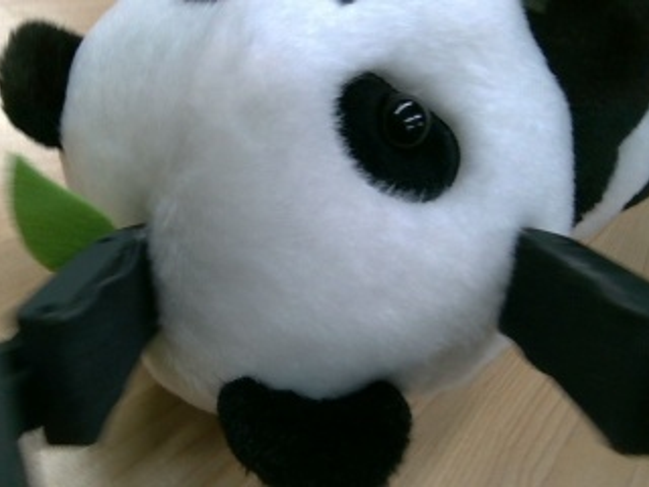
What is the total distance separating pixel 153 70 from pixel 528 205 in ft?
0.23

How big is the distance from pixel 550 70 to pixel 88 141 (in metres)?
0.09

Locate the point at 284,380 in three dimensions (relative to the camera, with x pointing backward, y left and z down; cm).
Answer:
(-7.5, 0.7, 2.3)

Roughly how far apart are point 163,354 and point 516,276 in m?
0.07

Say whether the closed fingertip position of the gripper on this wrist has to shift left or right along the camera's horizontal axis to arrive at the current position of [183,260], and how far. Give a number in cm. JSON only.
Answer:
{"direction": "left", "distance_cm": 2.4}

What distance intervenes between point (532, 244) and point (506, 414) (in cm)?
10.5

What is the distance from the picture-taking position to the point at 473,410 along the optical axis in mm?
156

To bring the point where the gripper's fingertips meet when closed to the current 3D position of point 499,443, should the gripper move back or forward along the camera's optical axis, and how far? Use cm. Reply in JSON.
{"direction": "forward", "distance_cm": 3.8}

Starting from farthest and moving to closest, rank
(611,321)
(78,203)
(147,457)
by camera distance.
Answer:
(147,457) > (78,203) > (611,321)

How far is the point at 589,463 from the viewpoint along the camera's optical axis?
159 millimetres

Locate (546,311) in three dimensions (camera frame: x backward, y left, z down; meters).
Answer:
(-0.075, -0.036, 0.011)

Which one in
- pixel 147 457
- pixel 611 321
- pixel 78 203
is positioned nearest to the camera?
pixel 611 321

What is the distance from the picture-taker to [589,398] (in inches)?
2.73

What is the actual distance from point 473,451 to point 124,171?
0.14 meters

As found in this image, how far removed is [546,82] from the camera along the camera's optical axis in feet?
0.26

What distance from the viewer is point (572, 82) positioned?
0.270 ft

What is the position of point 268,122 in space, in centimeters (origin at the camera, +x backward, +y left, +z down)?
(-6.7, 0.9, -1.8)

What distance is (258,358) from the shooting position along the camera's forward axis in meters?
0.07

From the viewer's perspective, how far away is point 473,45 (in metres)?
0.07

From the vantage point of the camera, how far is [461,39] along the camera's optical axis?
0.07 m

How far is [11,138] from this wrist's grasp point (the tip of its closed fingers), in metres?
0.14

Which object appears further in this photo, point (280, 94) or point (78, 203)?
point (78, 203)

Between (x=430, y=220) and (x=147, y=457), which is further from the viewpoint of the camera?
(x=147, y=457)

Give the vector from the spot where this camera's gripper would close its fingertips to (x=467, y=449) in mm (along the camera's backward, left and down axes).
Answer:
(-33, -47, 59)

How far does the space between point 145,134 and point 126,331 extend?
0.117 feet

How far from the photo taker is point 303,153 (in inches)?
2.66
